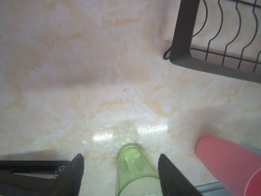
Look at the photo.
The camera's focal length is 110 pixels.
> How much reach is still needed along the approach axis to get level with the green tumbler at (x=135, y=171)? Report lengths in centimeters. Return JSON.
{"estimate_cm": 3.5}
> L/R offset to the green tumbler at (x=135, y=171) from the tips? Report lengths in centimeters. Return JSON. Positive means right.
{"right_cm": 2.2}
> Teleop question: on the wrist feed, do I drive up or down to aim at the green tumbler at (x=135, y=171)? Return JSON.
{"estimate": "down"}
